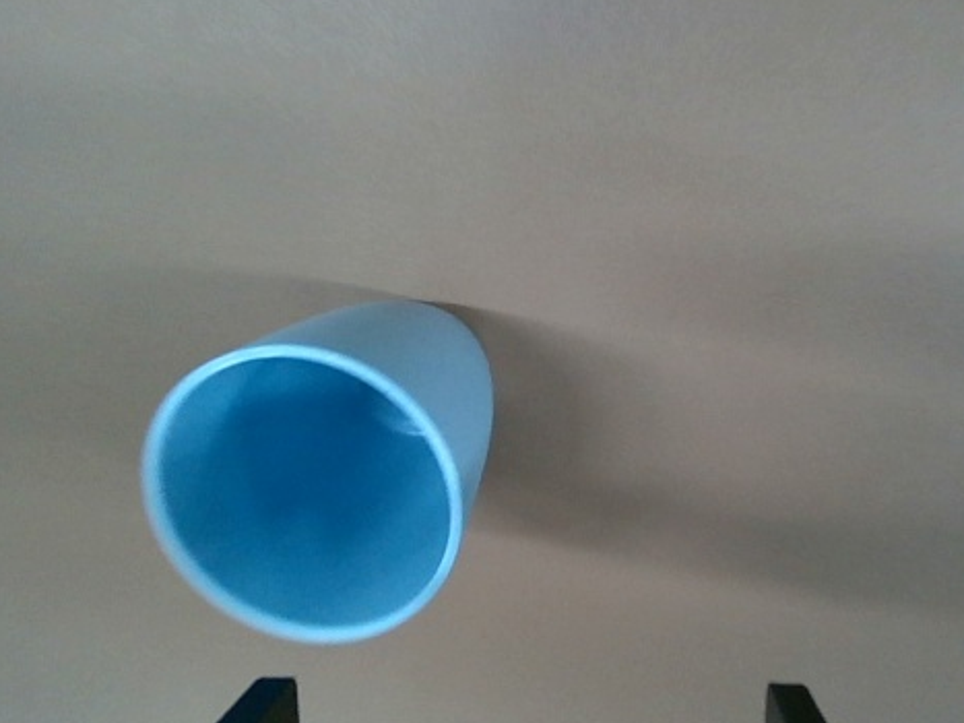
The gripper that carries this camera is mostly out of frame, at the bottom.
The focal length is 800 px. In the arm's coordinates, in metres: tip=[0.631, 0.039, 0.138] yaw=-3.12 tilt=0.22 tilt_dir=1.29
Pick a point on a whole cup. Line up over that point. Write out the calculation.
Whole cup: at (312, 459)
Going straight down, the gripper lands at: (583, 446)
Error right in the picture ≈ -0.085 m
Error up in the picture ≈ 0.013 m
Picture right, in the arm's axes = (cos(yaw), sin(yaw)) = (cos(-3.12), sin(-3.12)) = (-1.000, -0.022)
Picture up, in the arm's axes = (-sin(yaw), cos(yaw)) = (0.022, -1.000)
Move = error right · picture right + error up · picture up = -0.085 · (-1.000, -0.022) + 0.013 · (0.022, -1.000) = (0.085, -0.011) m
New position = tip + move = (0.631, 0.039) + (0.085, -0.011) = (0.716, 0.028) m
Distance to move = √(0.085² + (-0.011)²) = 0.086 m
Lined up already (within 0.02 m)? 0.086 ≥ 0.02, so no
